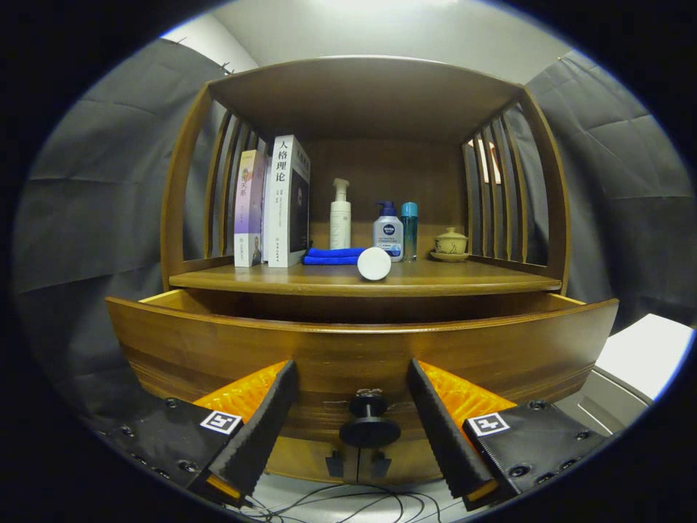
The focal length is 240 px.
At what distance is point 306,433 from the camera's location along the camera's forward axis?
0.488 ft

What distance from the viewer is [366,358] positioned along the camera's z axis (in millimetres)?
141

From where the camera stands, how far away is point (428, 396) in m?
0.10

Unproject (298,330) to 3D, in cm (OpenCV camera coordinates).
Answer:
(-3.2, 4.9, 14.2)

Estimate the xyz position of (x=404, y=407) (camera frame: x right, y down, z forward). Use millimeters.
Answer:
(40, 124, 141)

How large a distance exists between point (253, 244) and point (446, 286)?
1.079ft

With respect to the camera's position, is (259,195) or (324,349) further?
(259,195)

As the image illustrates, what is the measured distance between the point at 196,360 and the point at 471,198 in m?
0.65

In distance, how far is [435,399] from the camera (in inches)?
3.50

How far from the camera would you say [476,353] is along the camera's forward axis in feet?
0.45

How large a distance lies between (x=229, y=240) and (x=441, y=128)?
0.57m

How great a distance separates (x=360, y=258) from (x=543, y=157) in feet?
1.05

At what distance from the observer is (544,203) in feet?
2.45

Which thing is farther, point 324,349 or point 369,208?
point 369,208

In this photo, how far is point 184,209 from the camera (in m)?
0.28

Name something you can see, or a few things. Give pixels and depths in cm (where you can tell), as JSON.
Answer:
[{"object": "dark drawer knob", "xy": [369, 423]}, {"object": "countertop", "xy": [358, 283], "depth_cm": 25.0}, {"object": "small square black-and-white marker", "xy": [487, 423], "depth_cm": 5.5}]

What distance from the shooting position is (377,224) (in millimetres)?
476
